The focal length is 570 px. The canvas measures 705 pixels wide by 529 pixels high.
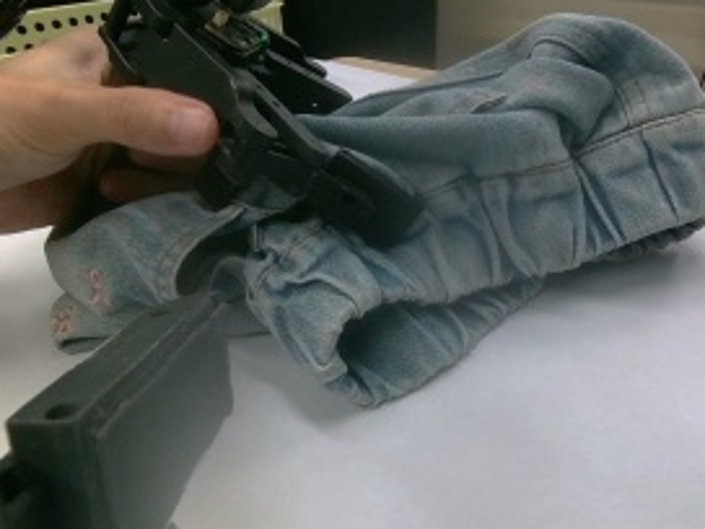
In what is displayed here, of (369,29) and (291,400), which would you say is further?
(369,29)

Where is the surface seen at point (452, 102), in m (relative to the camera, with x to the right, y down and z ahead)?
(0.041, -0.065, 0.226)

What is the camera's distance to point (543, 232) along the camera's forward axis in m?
0.218

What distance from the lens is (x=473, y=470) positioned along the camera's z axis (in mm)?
176

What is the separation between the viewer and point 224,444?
200 mm

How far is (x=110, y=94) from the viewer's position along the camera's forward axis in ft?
0.665

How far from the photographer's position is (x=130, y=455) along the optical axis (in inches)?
2.67

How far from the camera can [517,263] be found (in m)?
0.220

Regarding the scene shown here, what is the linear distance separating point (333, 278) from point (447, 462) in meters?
0.072

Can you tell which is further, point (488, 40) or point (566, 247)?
point (488, 40)

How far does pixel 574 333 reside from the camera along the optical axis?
223 mm

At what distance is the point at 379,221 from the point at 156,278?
0.270 feet

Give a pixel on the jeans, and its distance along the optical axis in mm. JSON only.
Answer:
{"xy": [527, 133], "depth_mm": 211}

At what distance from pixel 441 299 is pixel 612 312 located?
0.081 meters

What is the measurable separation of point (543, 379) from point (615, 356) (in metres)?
0.032

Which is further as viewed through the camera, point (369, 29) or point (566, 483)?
point (369, 29)

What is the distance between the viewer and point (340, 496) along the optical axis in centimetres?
17.6

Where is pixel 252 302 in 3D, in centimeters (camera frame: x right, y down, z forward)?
(-3.4, 1.3, 20.2)
